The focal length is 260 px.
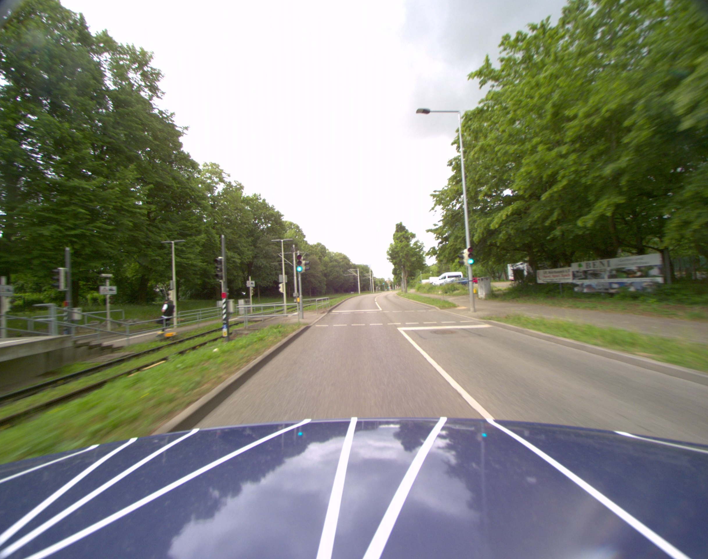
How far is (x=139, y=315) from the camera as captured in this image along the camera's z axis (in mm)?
20913

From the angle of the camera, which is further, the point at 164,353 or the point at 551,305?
the point at 551,305

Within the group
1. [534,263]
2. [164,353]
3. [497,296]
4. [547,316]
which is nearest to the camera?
[164,353]

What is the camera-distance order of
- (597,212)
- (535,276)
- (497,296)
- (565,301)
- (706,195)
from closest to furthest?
1. (706,195)
2. (597,212)
3. (565,301)
4. (535,276)
5. (497,296)

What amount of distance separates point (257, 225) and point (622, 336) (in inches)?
1695

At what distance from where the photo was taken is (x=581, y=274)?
518 inches

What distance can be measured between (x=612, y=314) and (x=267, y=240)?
37886mm

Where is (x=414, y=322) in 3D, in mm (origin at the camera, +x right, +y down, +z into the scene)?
(2696, 1937, 11767)

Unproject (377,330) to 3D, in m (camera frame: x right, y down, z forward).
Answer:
(0.90, 1.96, 9.93)

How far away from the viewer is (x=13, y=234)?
535 inches

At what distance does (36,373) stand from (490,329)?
45.4 ft

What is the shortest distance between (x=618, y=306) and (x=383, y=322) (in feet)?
31.2

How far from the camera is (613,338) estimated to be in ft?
19.3

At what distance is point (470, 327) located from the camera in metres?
9.98

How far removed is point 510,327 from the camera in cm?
887

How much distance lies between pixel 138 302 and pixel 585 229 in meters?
34.5

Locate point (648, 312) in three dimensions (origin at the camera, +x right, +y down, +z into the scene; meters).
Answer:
(10.18, 1.13, 9.06)

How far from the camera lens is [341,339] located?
8288 millimetres

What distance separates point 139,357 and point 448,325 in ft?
37.4

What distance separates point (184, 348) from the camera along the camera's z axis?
1036 cm

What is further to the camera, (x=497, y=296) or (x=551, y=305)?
(x=497, y=296)

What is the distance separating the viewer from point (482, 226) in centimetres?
1281

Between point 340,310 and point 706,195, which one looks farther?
point 340,310
